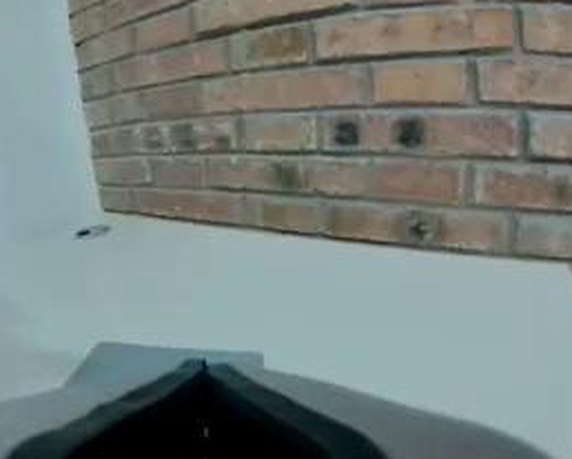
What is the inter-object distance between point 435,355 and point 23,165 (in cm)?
66.9

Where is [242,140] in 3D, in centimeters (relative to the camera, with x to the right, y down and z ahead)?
(-6.0, -13.0, 48.0)

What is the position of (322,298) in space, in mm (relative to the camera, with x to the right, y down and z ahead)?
(40, 72, 362)

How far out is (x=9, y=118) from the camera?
43.9cm

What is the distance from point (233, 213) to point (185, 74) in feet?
0.774

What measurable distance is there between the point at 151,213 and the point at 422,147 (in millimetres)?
465

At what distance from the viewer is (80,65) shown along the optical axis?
529mm

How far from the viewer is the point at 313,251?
18.20 inches

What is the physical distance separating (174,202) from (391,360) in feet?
1.423

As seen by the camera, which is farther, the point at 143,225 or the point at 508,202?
the point at 143,225

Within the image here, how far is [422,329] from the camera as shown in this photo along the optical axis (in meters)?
0.314

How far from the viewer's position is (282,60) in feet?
1.373

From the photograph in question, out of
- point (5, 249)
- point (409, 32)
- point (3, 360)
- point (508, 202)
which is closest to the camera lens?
point (3, 360)

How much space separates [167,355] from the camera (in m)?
0.273

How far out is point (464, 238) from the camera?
1.407 feet

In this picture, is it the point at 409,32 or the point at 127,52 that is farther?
the point at 127,52

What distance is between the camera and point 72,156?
1.868 ft

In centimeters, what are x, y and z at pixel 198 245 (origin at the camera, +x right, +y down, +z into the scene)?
(-12.9, 2.4, 48.8)

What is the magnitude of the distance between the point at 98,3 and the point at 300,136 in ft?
1.487

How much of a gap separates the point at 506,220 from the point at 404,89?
0.661ft

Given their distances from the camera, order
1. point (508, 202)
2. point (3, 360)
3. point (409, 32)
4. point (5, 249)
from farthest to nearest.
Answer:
point (5, 249) > point (508, 202) > point (409, 32) > point (3, 360)

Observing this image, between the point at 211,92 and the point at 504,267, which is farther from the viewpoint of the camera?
the point at 211,92

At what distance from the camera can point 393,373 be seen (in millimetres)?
266
